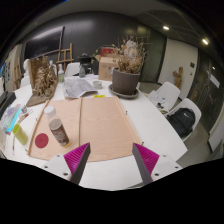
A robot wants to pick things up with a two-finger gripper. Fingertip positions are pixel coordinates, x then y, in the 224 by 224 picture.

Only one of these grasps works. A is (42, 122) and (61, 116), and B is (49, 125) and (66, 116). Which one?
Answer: A

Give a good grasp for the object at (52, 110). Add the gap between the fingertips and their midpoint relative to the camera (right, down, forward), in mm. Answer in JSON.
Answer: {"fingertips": [[44, 121], [60, 113]], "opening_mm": 64, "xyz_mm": [-196, 20, 235]}

